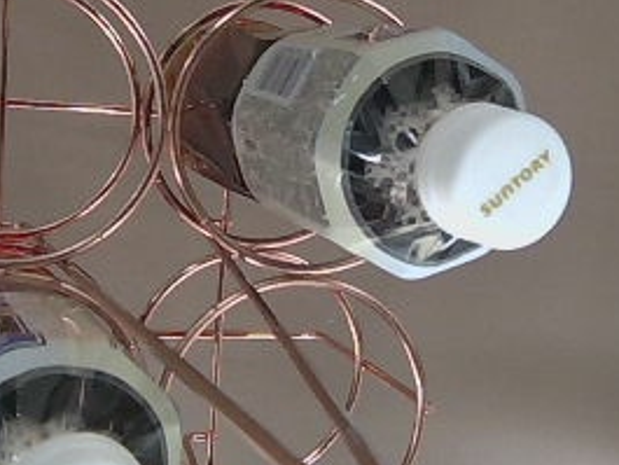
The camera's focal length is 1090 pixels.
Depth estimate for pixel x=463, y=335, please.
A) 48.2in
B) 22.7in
B)

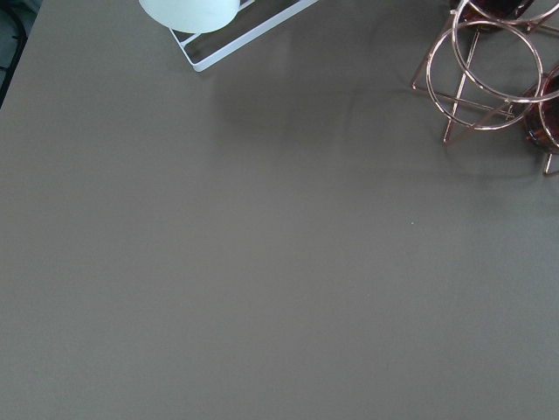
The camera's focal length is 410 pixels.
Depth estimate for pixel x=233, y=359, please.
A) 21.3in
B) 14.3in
B)

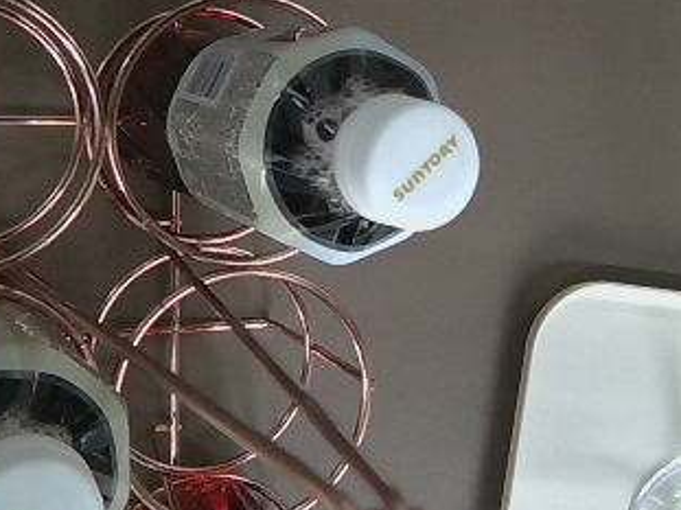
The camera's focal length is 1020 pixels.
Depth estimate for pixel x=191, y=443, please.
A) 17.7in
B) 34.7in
A)

